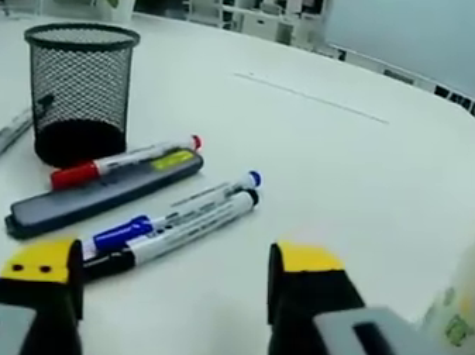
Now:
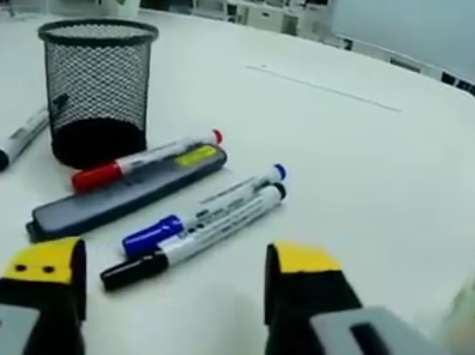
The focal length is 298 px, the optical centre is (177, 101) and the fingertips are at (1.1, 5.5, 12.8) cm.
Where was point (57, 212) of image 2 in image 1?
[34, 207]
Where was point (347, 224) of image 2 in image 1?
[321, 231]
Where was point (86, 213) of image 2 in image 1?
[62, 210]
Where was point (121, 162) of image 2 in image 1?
[99, 163]
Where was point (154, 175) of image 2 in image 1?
[129, 176]
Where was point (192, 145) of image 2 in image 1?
[169, 150]
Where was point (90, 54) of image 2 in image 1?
[72, 58]
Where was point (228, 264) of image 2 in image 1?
[198, 265]
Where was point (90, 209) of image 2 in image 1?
[67, 206]
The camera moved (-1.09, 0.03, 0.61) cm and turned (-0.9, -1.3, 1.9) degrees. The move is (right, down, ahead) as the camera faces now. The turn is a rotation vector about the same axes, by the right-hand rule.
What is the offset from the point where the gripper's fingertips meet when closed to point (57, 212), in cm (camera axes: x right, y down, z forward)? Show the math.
Match in image 1: (34, 207)
Lens distortion: too large to triangulate
Depth by eye ≈ 15.1 cm
Right of the camera ≈ -6.8 cm
Down from the camera ≈ 6.3 cm
Offset = (right, down, depth) − fingertips = (-6.8, 6.3, 15.1) − (1.1, 5.5, 12.8) = (-7.9, 0.8, 2.3) cm
Is that point where the fingertips would close? no
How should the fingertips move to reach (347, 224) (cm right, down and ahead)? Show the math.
Match in image 1: (321, 231)
Lens distortion: too large to triangulate
Depth by eye ≈ 17.1 cm
Right of the camera ≈ 11.9 cm
Down from the camera ≈ 8.6 cm
Offset = (right, down, depth) − fingertips = (11.9, 8.6, 17.1) − (1.1, 5.5, 12.8) = (10.8, 3.1, 4.3) cm
Is that point where the fingertips would close? no
